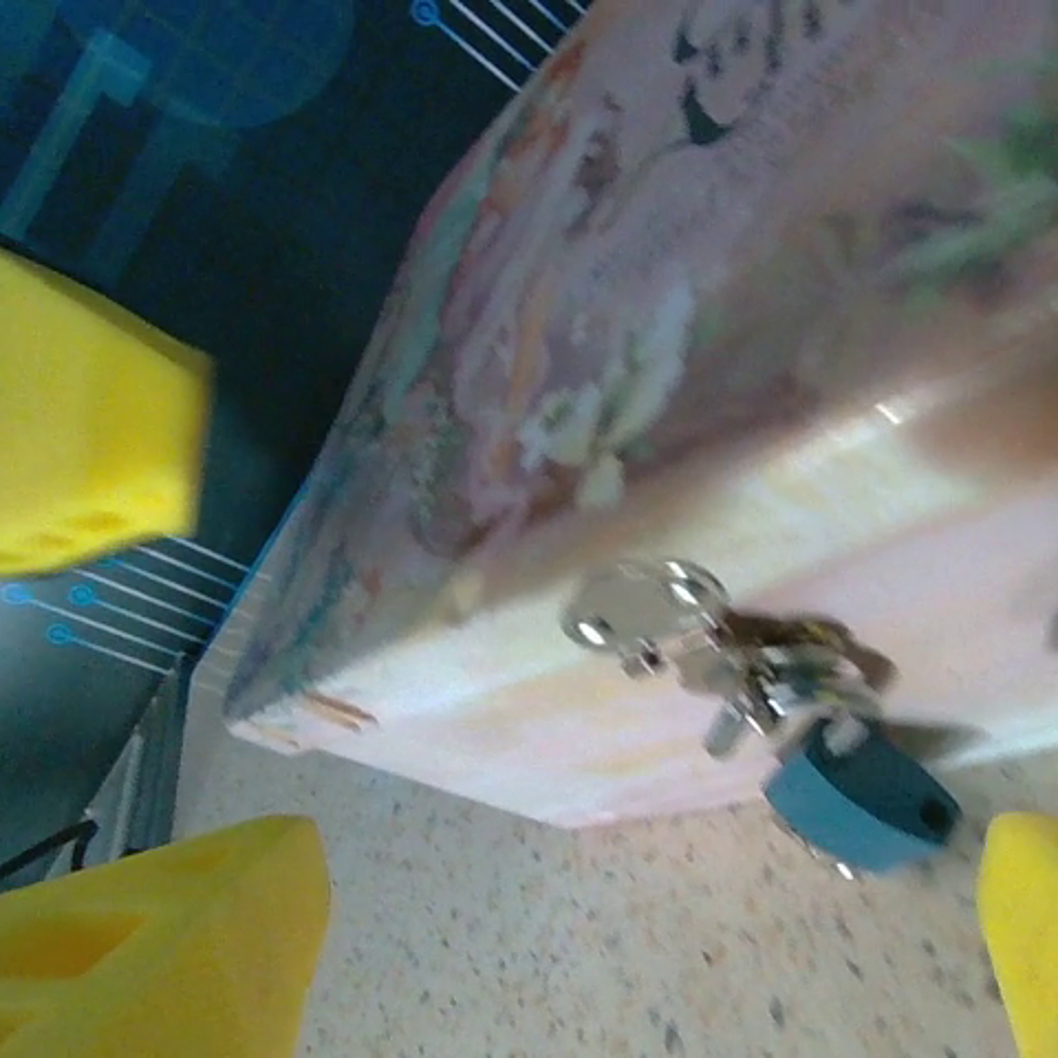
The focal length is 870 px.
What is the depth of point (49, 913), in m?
0.073
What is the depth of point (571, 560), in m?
0.096
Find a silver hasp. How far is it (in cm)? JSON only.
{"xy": [668, 622], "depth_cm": 9.9}
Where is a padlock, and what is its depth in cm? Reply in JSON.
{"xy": [867, 799], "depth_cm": 12.4}
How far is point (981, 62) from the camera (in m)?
0.078
